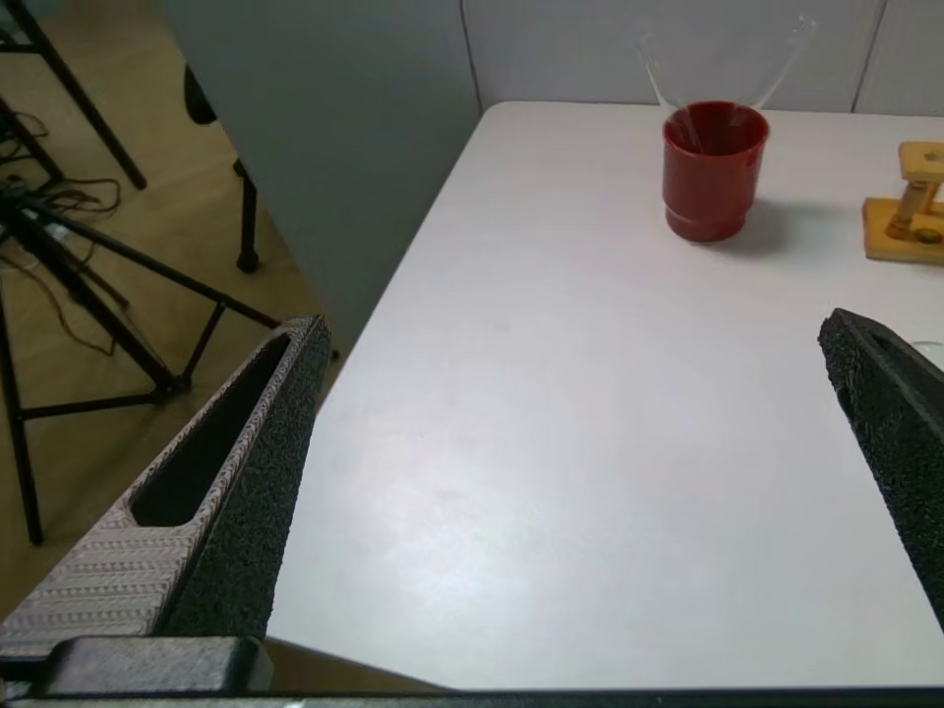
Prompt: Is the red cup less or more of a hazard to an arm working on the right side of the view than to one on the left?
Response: more

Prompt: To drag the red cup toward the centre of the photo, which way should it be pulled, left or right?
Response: left

